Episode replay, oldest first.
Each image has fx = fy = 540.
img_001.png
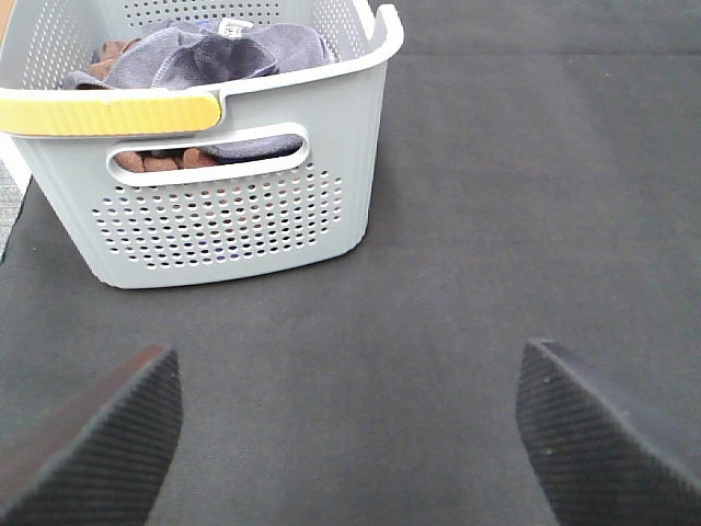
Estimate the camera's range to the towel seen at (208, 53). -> 0.479 meters
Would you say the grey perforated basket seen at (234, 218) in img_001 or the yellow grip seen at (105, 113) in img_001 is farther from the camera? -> the grey perforated basket
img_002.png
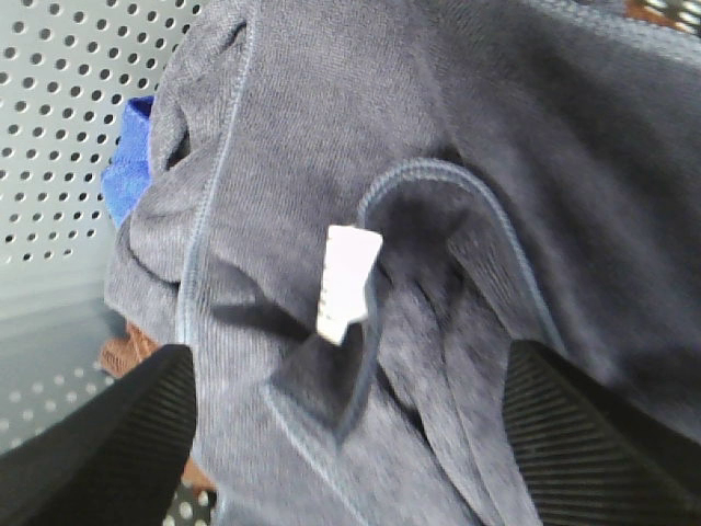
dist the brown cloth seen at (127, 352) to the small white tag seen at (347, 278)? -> 0.149 meters
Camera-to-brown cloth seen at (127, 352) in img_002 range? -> 0.238 meters
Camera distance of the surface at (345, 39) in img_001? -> 0.499 meters
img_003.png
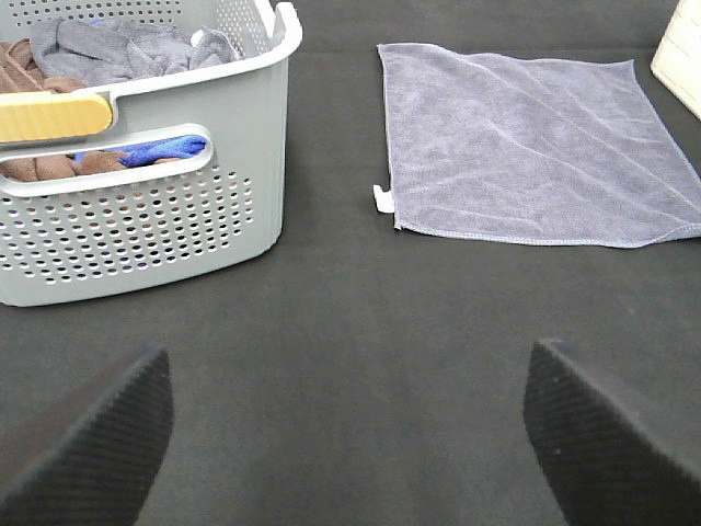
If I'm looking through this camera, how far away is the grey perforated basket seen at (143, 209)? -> 0.358 meters
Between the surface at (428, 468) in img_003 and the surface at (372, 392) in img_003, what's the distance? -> 0.063 meters
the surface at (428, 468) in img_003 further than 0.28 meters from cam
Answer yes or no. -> yes
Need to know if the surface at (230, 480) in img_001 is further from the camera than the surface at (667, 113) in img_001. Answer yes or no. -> no
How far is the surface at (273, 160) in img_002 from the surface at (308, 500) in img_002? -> 0.124 meters
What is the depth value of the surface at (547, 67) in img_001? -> 0.677 meters
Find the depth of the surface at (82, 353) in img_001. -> 0.401 meters
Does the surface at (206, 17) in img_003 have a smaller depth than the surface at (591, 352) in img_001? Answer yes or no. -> no
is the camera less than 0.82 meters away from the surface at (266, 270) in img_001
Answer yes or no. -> yes
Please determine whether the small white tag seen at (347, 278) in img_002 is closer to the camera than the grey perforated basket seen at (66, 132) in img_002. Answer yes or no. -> yes
